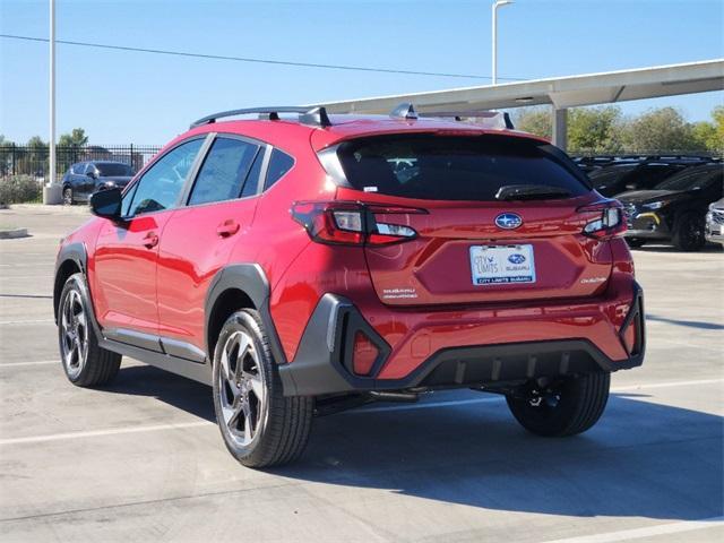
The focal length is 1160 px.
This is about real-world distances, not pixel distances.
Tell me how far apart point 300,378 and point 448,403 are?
8.00 ft

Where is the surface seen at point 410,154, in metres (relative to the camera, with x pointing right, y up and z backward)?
(0.23, 0.57, -5.64)

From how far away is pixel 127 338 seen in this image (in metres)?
7.26

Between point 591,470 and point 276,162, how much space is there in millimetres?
2226

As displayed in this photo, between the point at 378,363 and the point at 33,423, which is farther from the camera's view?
the point at 33,423

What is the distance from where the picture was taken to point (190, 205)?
6.66m

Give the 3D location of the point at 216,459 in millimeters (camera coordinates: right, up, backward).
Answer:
(-747, -968, -5980)

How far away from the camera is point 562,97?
1294 inches

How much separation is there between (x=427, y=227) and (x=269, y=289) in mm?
814

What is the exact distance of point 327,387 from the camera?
525cm

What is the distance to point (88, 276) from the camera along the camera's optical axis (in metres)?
7.86

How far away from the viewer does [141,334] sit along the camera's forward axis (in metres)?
7.04

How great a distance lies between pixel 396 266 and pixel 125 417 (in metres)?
2.56

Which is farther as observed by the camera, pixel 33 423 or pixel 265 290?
pixel 33 423

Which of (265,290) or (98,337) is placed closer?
(265,290)

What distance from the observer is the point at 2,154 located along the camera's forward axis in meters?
48.8

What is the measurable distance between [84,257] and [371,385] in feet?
11.0

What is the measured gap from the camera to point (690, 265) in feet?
62.7

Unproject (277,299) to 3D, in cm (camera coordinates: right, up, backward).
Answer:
(-40, -13, -548)

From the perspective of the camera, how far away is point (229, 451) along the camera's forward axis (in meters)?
6.07

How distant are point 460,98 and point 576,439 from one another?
28339mm
